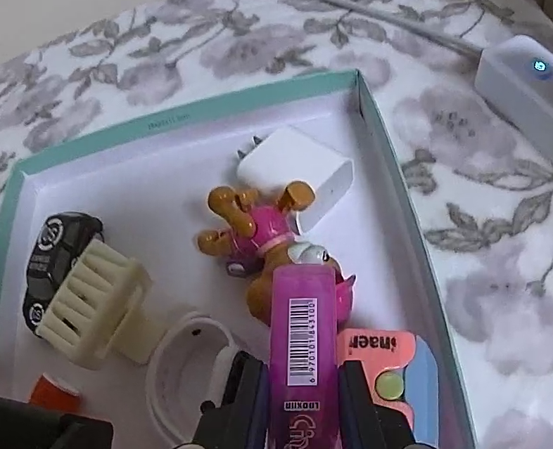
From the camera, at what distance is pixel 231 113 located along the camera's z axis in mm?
251

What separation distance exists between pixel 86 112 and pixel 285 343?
0.894ft

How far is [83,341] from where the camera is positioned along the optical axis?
0.156 meters

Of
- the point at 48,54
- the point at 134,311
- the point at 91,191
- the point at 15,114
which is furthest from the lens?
the point at 48,54

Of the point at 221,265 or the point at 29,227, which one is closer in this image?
the point at 221,265

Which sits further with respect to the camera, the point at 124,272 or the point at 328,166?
the point at 328,166

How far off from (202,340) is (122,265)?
0.050m

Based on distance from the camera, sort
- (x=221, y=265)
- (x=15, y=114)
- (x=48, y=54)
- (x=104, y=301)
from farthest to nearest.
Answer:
(x=48, y=54) → (x=15, y=114) → (x=221, y=265) → (x=104, y=301)

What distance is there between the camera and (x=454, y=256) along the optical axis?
0.645 ft

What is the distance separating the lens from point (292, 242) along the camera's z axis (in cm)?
17.5

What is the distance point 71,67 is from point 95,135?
0.162 m

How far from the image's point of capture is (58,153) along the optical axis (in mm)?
255

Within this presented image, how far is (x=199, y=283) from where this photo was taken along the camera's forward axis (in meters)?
0.213

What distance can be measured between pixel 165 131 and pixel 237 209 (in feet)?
0.329

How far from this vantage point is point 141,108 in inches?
11.66

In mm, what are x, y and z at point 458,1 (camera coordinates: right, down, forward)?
(149, -192, 308)

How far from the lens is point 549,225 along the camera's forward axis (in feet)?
0.638

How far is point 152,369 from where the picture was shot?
0.572ft

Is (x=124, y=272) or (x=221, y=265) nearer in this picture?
(x=124, y=272)

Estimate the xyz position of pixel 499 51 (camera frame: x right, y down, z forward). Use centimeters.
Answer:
(13.4, -10.9, 22.6)

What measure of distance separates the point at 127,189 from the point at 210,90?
9.1cm

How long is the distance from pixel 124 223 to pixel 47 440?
15.1 centimetres

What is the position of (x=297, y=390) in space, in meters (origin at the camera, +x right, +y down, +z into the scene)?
(0.005, 0.044, 0.108)
